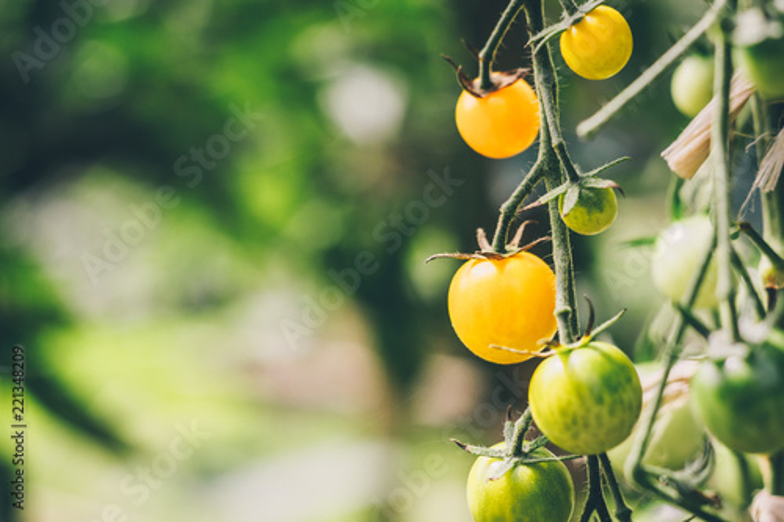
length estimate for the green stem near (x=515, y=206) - 24 mm
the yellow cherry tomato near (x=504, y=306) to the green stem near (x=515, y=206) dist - 26 mm
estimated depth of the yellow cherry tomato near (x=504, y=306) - 267 mm
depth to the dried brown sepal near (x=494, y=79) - 300 mm
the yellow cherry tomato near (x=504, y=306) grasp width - 28 mm
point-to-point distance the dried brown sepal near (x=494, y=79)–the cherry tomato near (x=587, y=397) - 105 mm
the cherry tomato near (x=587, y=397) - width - 24 mm
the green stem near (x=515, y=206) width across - 3 mm
